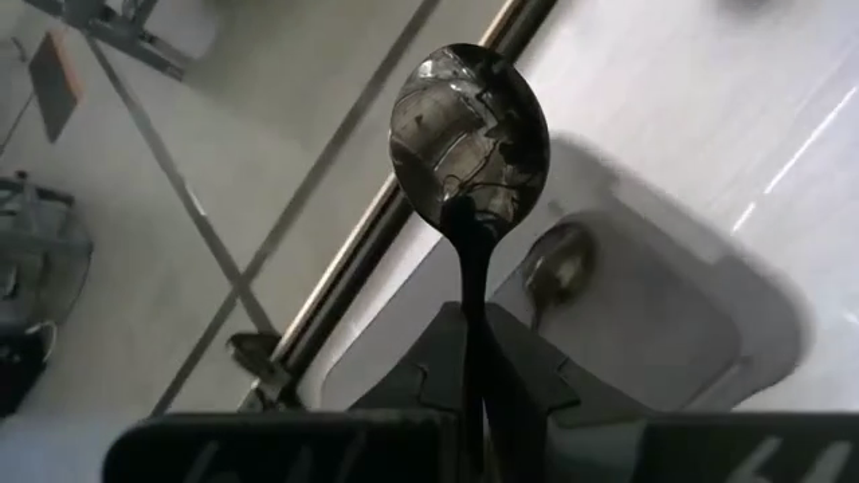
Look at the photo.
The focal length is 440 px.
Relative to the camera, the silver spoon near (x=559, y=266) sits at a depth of 260 mm.
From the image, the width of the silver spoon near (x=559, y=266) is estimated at 53 mm.
